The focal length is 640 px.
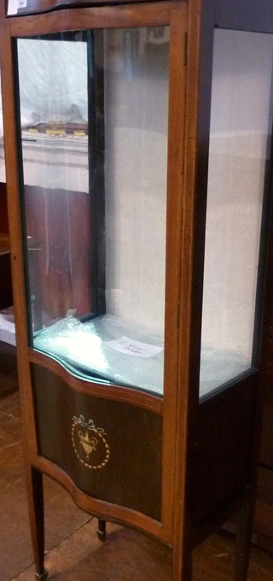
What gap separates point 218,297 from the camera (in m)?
1.17

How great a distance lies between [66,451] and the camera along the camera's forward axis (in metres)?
1.31

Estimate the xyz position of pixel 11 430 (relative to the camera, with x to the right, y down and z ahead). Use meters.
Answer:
(-0.44, 0.49, 2.24)

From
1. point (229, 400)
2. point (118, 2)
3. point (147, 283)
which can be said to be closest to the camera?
point (118, 2)

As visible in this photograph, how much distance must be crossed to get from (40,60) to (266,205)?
0.54 meters

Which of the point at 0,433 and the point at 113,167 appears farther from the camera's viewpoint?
the point at 0,433

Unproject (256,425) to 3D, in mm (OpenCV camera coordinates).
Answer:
(240, 269, 1271)

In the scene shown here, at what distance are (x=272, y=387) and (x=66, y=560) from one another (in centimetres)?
70

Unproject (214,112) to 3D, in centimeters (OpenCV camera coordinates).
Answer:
(12, -27, 99)

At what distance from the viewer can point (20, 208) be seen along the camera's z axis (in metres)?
1.24

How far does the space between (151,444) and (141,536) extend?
2.30 feet

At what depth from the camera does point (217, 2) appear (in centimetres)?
88

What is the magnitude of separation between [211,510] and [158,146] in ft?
2.30

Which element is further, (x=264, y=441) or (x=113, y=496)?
(x=264, y=441)

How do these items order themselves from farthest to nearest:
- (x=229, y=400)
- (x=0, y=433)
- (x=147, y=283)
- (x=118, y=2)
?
1. (x=0, y=433)
2. (x=147, y=283)
3. (x=229, y=400)
4. (x=118, y=2)

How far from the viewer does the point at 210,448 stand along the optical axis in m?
1.16

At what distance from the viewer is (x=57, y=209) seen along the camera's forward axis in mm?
1399

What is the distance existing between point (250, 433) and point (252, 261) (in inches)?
14.0

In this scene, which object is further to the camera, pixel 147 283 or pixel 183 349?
pixel 147 283

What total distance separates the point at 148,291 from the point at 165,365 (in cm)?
34

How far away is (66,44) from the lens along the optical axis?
50.2 inches

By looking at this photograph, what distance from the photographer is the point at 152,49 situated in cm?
109

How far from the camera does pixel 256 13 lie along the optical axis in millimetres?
963
